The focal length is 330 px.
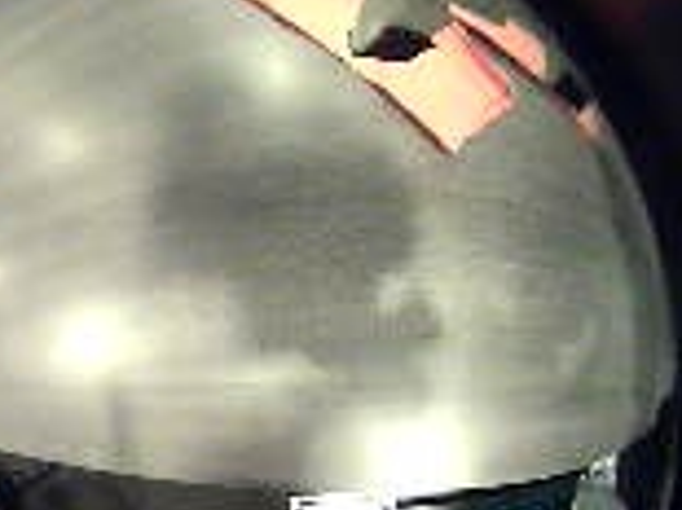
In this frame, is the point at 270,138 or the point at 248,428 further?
the point at 270,138

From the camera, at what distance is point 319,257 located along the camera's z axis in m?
0.285

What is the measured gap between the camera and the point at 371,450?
0.906ft

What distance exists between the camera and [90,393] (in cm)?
23.3

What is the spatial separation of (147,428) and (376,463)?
21.1 centimetres

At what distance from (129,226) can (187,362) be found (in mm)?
133

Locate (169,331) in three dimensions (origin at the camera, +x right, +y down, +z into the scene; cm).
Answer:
(-13.8, 6.0, 25.6)

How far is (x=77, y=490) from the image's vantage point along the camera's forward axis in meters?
0.830

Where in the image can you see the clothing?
(349,6)

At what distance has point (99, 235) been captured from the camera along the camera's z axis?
0.840 feet

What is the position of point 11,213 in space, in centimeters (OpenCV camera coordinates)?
(-31.1, -8.0, 24.3)

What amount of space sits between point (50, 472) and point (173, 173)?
4.571 feet

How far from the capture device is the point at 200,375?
0.256 metres

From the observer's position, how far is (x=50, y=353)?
230 mm

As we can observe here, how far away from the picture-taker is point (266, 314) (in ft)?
0.892

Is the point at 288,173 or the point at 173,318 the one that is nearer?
the point at 173,318

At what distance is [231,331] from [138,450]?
15.0 centimetres
